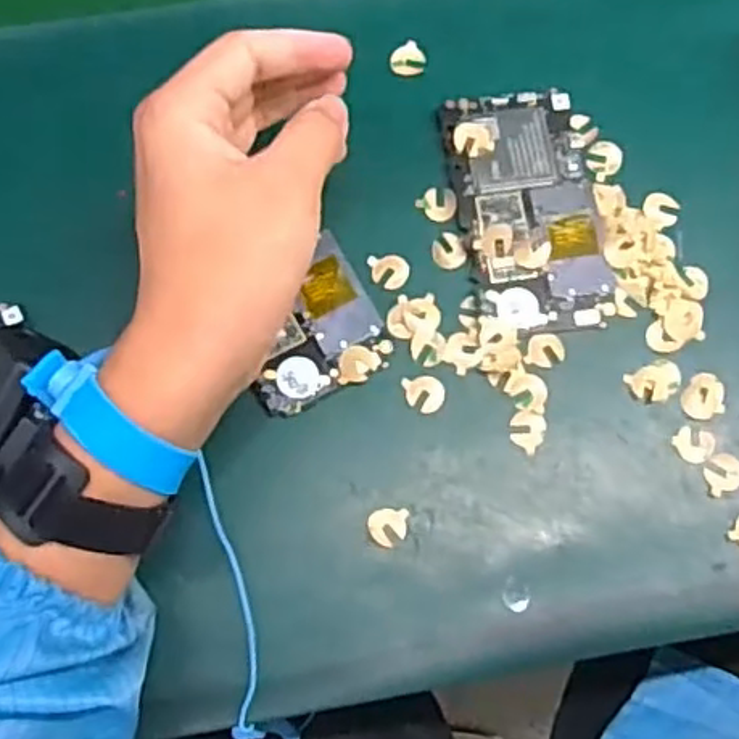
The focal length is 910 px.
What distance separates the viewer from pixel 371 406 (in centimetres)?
42.3

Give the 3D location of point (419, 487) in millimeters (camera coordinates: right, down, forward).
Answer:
(23, 54, 414)

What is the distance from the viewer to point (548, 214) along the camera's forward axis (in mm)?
444

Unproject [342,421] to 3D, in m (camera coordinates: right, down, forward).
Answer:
(-0.013, 0.024, 0.422)

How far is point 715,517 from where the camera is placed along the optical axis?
0.415 m

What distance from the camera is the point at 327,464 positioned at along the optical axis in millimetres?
417

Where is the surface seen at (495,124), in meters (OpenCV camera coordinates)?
(0.062, -0.121, 0.456)

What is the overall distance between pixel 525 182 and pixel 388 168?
0.068 metres

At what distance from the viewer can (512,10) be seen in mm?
484

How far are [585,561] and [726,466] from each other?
0.081 m

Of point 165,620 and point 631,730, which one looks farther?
point 631,730

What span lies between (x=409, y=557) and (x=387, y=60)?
25.1 cm

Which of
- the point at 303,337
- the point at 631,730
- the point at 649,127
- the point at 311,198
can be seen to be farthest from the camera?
the point at 631,730

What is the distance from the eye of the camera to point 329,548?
0.408 m

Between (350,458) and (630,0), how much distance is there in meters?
0.284

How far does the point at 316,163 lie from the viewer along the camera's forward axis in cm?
33.1

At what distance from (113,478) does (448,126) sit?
0.804ft

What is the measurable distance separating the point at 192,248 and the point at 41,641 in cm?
14.9

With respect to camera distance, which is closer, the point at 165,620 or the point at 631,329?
the point at 165,620

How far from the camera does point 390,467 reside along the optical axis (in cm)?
41.7

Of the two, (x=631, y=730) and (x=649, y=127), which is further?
(x=631, y=730)

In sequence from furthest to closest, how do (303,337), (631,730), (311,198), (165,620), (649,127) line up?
(631,730) → (649,127) → (303,337) → (165,620) → (311,198)

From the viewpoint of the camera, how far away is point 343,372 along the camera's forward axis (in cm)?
42.4
